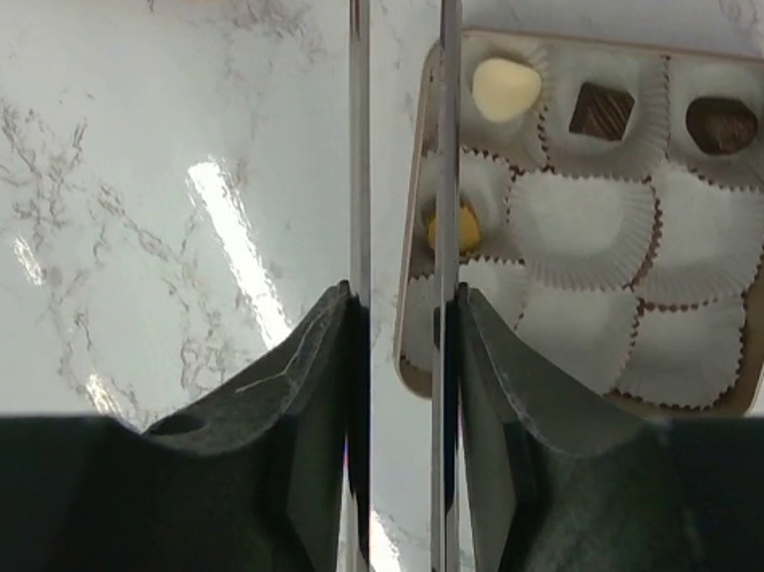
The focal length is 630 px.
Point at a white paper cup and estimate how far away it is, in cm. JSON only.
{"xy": [684, 360], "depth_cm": 35.0}
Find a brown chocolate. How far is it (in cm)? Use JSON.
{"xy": [721, 123], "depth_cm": 31.9}
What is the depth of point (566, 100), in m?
0.313
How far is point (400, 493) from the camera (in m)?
0.402
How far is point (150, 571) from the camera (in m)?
0.039
